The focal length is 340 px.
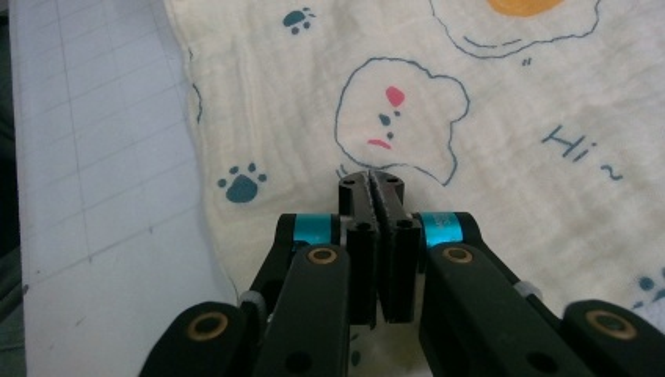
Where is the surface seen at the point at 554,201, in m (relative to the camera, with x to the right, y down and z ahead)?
(0.070, 0.004, 0.107)

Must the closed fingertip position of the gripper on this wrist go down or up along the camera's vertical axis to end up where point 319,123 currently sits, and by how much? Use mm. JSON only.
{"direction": "up", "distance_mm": 31}

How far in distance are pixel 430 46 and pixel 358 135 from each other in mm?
50

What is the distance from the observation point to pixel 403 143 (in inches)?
4.79

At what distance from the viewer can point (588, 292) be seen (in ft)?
0.314

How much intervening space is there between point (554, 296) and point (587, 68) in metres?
0.084

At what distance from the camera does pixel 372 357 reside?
83 mm

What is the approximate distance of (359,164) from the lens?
0.121m

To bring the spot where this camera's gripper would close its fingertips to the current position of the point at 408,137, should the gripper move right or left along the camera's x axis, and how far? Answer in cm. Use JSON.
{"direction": "right", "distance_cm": 1.9}

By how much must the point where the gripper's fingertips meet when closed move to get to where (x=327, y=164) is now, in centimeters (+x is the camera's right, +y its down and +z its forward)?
(-1.1, -1.5, 1.1)

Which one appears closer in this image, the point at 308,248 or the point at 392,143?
the point at 308,248

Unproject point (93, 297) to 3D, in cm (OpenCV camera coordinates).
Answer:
(-8.1, 3.7, 11.5)

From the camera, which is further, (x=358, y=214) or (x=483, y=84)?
(x=483, y=84)

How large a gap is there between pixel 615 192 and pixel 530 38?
0.066 m

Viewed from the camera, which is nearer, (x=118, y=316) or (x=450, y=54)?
(x=118, y=316)

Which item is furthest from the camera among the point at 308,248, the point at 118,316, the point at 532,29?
the point at 532,29

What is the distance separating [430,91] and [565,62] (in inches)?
1.99

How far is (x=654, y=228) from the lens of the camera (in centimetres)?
10.0

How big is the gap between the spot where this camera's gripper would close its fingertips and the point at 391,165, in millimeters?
20

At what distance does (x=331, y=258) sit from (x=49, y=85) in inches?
6.82

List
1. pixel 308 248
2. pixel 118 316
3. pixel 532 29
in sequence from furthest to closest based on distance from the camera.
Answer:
pixel 532 29
pixel 118 316
pixel 308 248

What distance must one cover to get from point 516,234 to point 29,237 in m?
0.173

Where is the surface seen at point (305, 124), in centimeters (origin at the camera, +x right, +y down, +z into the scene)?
(-1.0, -2.4, 13.1)

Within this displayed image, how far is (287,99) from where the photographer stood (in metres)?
0.137

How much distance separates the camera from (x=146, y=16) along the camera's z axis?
170 mm

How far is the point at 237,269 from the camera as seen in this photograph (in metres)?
0.112

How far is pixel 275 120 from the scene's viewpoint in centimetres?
13.4
